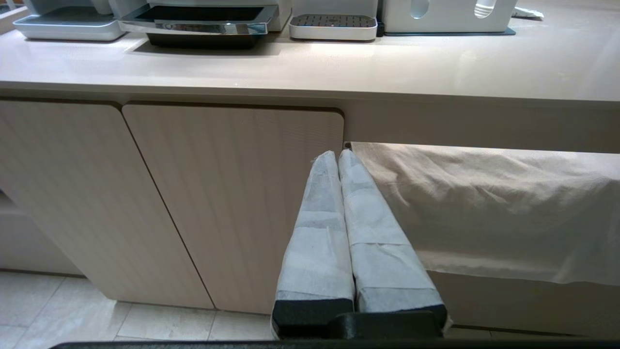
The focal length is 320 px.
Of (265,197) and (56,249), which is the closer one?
(265,197)

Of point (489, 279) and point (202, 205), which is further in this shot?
point (489, 279)

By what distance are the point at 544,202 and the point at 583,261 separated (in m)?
0.189

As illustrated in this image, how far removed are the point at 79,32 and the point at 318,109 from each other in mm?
566

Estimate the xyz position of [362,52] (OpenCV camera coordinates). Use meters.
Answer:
(0.102, -0.248, 0.620)

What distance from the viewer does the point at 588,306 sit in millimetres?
906

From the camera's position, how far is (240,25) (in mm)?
581

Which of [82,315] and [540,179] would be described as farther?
[82,315]

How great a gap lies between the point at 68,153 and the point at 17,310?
3.153 ft

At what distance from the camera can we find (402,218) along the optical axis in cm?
82.6

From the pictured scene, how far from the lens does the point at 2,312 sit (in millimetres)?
1163

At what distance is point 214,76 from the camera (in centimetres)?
54.8

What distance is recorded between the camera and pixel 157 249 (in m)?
0.879

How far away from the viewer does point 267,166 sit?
0.620m

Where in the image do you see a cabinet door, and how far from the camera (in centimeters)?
[233,194], 68.5 centimeters

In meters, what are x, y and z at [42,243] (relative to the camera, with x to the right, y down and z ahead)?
(-0.986, 0.240, 1.141)

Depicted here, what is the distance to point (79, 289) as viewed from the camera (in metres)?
1.221

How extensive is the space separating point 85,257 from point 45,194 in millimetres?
295
